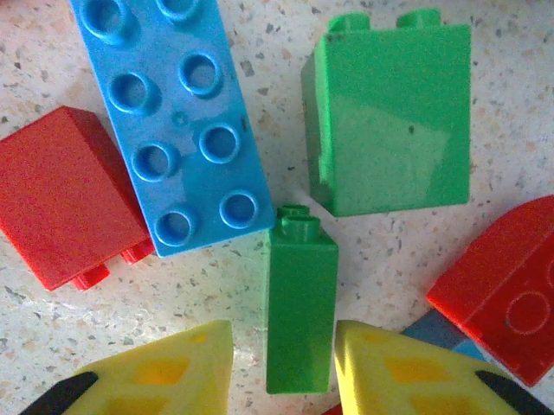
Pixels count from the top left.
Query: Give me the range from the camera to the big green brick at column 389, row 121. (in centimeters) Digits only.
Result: 7.2
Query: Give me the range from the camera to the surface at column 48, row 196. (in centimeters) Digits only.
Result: 8.5
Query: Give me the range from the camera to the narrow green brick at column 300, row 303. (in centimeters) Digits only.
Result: 7.6
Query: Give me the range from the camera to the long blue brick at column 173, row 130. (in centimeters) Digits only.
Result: 7.9
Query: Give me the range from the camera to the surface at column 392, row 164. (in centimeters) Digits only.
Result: 7.4
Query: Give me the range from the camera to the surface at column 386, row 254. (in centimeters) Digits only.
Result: 11.1
